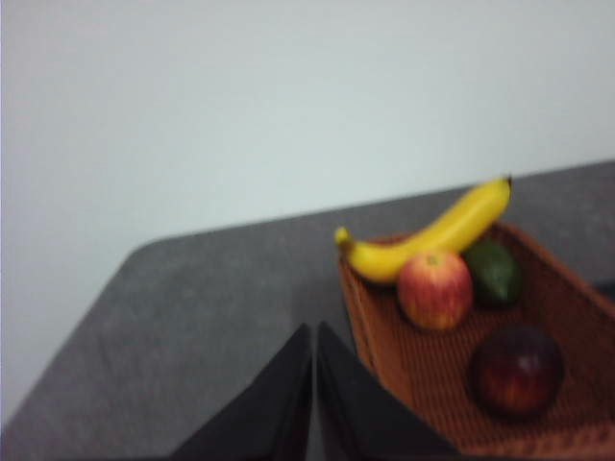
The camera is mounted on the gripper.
Judging by depth only, is the brown wicker basket at (570, 307) nearer to the viewer than the dark purple plum at (516, 372)? Reply YES or NO.
NO
Judging by depth only, is the spot at pixel (13, 444) nearer to the viewer than the spot at pixel (472, 104)? Reply YES or NO.
YES
Judging by depth only, is the spot at pixel (443, 328) nearer to the viewer than the spot at pixel (203, 130)? Reply YES or NO.
YES
